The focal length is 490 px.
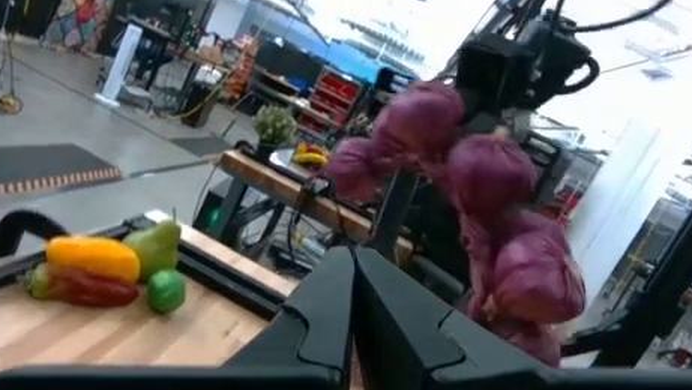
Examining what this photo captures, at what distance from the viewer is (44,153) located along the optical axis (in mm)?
3192

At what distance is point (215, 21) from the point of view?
5.644 meters

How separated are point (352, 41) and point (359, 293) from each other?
565.9cm

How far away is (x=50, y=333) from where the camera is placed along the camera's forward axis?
492 millimetres

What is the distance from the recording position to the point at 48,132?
3586mm

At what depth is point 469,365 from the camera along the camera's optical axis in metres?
0.060

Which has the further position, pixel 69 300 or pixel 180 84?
pixel 180 84

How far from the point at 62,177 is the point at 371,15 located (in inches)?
145.31

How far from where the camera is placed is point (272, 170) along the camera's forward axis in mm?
1859

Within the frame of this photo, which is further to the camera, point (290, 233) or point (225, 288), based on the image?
point (290, 233)

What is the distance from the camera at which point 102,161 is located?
3.555 metres

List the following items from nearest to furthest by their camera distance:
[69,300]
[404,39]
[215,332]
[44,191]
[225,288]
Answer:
1. [69,300]
2. [215,332]
3. [225,288]
4. [44,191]
5. [404,39]

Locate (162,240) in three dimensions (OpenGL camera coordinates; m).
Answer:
(-0.258, -0.064, -0.669)

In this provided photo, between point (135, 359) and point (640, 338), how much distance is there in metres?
0.649

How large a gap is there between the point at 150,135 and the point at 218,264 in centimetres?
449.1

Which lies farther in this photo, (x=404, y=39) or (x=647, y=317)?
(x=404, y=39)

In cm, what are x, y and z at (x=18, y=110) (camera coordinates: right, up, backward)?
(-263.1, 68.1, -370.5)

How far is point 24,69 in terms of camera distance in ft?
15.735

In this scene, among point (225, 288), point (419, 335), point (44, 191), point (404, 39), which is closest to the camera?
point (419, 335)

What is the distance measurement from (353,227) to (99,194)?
81.30 inches

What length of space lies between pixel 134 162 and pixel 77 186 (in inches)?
36.36

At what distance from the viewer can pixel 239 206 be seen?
2.024 m

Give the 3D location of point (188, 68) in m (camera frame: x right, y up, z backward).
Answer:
(-1.908, 1.531, -5.725)
